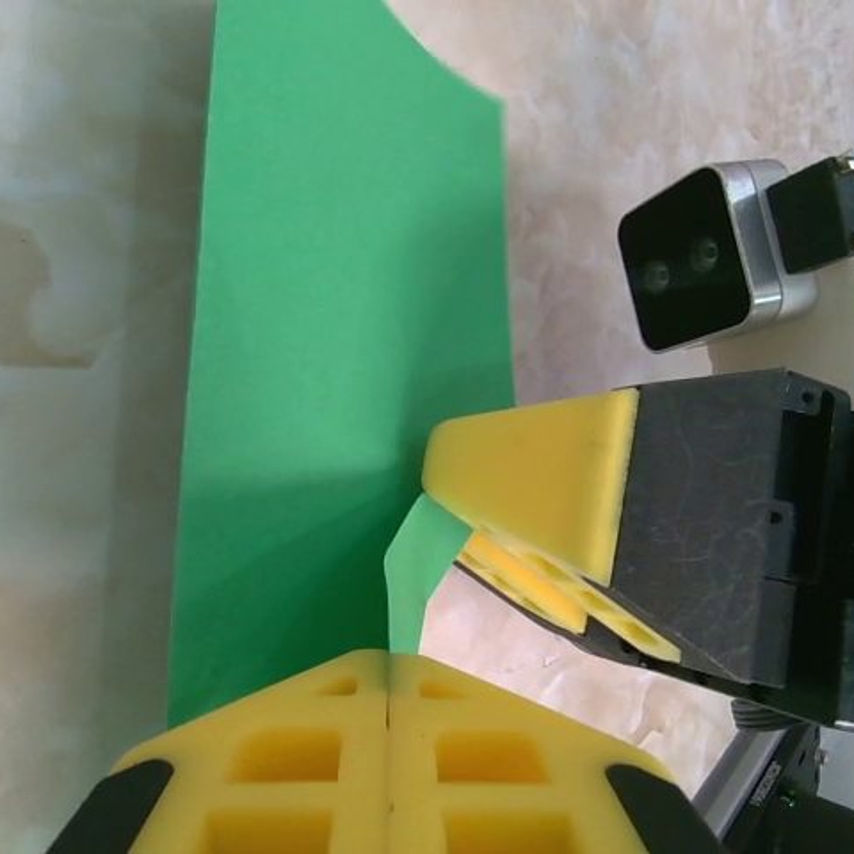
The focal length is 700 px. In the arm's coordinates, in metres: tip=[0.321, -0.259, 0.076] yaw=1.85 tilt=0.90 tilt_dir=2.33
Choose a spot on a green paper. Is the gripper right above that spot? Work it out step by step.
Green paper: pixel (306, 470)
Going straight down, the gripper lands at: (253, 632)
Error right in the picture ~ 0.013 m
Error up in the picture ~ 0.026 m
Picture right, in the arm's axes = (cos(yaw), sin(yaw)) = (cos(1.85), sin(1.85)) = (-0.276, 0.961)
Picture up, in the arm's axes = (-sin(yaw), cos(yaw)) = (-0.961, -0.276)
Move = error right * picture right + error up * picture up = 0.013 * (-0.276, 0.961) + 0.026 * (-0.961, -0.276) = (-0.029, 0.005) m
Target = tip + move = (0.321, -0.259) + (-0.029, 0.005) = (0.292, -0.254) m
Distance to move = sqrt((-0.029)**2 + 0.005**2) = 0.029 m
Lined up (within 0.02 m)? 0.029 >= 0.02, so no
